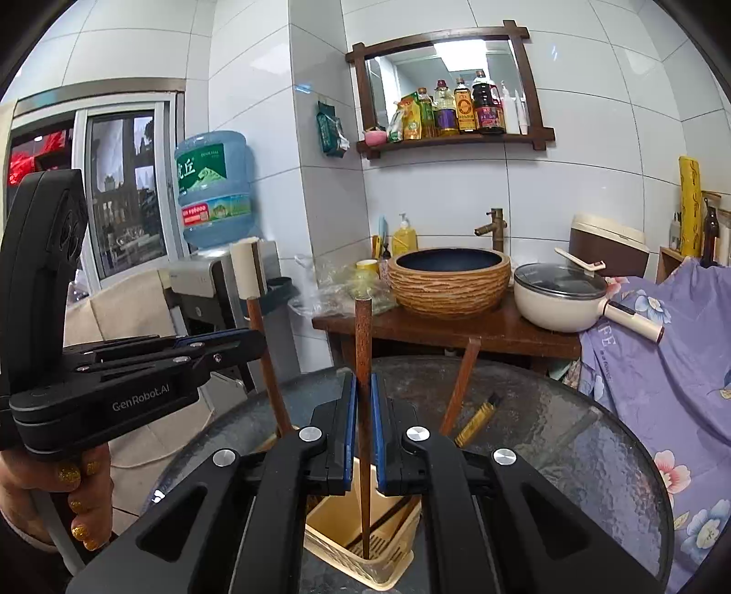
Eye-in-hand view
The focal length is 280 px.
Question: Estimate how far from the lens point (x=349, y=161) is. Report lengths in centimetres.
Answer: Roughly 100.4 cm from the viewpoint.

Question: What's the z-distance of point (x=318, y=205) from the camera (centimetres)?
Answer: Somewhere near 87.5 cm.

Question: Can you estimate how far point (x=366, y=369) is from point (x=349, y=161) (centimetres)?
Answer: Around 107.7 cm, point to point.

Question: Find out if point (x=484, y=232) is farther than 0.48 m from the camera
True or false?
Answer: true

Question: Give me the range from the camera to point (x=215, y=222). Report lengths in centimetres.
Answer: Point (x=215, y=222) sits about 75.3 cm away.

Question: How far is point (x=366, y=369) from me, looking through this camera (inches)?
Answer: Maybe 4.6 in.

